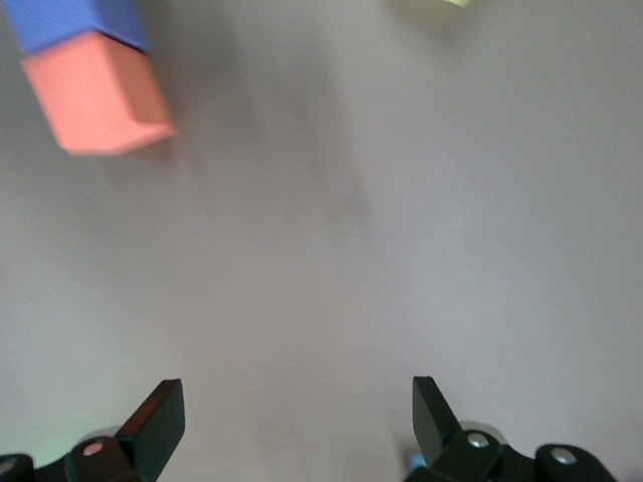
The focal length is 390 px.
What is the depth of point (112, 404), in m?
0.396
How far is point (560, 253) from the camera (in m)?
0.317
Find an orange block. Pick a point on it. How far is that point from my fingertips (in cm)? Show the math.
Where the fingertips would meet: at (298, 384), depth: about 16.4 cm
Orange block: at (94, 85), depth: about 25.4 cm
Ahead = object depth - fingertip depth = 25.4 - 16.4 = 9.0 cm
Right of the fingertips: about -14.0 cm
Down from the fingertips: about -16.3 cm
Total distance = sqrt(ahead^2 + right^2 + down^2) = sqrt(9.0^2 + (-14.0)^2 + (-16.3)^2) = 23.3 cm
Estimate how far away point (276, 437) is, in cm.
38.5
